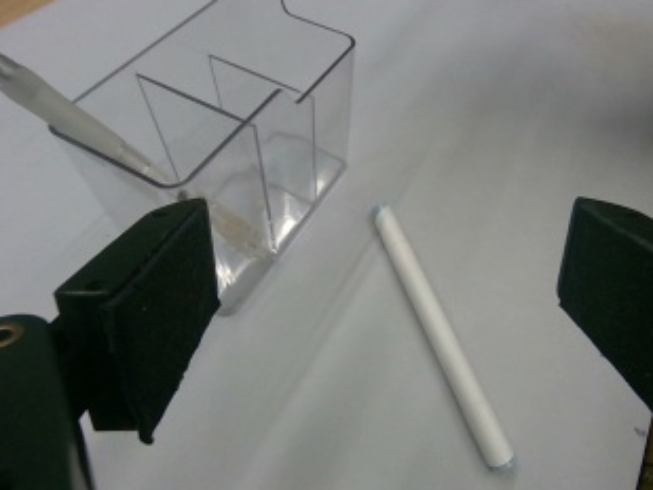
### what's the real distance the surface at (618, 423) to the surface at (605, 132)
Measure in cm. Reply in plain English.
roughly 20.6 cm

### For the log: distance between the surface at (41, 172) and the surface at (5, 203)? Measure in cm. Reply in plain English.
It comes to 2.8 cm.

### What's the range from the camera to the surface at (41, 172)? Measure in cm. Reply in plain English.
29.3 cm from the camera.

